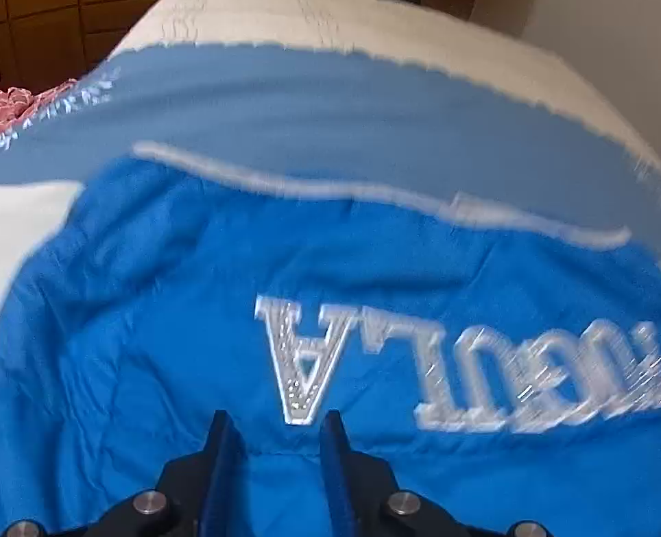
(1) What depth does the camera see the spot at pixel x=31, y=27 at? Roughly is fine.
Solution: The depth is 1294 millimetres.
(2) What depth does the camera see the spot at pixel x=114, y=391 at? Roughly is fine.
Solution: The depth is 121 millimetres.
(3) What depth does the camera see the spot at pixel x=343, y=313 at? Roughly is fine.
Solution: The depth is 163 millimetres.
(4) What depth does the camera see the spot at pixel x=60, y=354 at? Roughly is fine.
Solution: The depth is 125 millimetres.
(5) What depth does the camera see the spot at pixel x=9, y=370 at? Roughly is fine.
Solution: The depth is 111 millimetres.
